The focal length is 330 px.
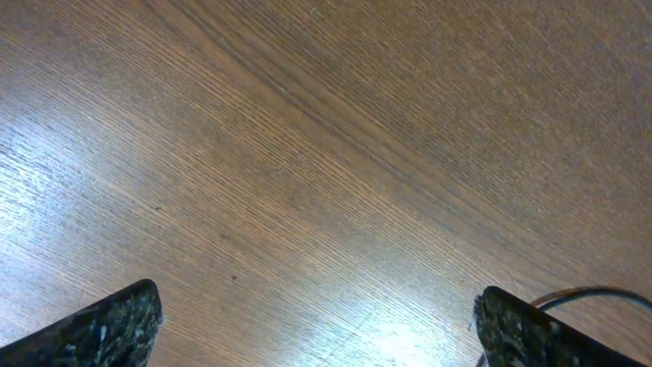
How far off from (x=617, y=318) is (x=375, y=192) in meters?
0.22

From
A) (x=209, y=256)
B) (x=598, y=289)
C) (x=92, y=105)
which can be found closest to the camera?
(x=92, y=105)

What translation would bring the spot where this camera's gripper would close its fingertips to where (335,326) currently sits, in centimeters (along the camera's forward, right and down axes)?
(14.5, 0.8, 7.0)

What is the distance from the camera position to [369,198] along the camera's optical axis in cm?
21.5

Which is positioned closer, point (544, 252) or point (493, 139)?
point (493, 139)

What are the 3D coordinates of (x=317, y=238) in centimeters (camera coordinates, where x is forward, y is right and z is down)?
(22.1, -0.6, 3.6)

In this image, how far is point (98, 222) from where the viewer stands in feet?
0.69

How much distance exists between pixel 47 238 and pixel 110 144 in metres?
0.08

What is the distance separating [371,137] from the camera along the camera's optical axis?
204 mm

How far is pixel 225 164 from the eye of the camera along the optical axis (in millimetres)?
204

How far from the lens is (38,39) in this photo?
180mm

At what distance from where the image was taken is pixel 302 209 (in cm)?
21.5

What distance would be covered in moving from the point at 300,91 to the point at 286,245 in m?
0.10

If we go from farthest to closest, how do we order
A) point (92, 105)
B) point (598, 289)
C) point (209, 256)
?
point (598, 289) > point (209, 256) > point (92, 105)

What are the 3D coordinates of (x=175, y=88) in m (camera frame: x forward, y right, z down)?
(0.191, -0.087, -0.056)

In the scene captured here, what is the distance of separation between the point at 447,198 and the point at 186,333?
205 mm

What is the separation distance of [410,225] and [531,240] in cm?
8.8

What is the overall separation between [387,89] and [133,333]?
17.1cm

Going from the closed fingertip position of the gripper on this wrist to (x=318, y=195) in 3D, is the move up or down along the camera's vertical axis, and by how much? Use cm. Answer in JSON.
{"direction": "up", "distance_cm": 2.7}

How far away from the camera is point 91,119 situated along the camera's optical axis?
0.19m

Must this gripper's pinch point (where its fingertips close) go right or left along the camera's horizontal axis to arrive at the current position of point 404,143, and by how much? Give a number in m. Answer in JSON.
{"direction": "right", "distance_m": 0.050}

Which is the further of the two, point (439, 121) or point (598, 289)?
point (598, 289)

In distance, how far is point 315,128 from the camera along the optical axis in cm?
20.1

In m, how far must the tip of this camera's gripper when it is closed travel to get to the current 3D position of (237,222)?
0.13

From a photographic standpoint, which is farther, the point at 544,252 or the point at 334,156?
the point at 544,252

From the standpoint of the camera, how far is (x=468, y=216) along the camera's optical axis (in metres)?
0.22

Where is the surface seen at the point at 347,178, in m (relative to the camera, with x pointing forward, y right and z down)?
(0.211, 0.013, -0.003)
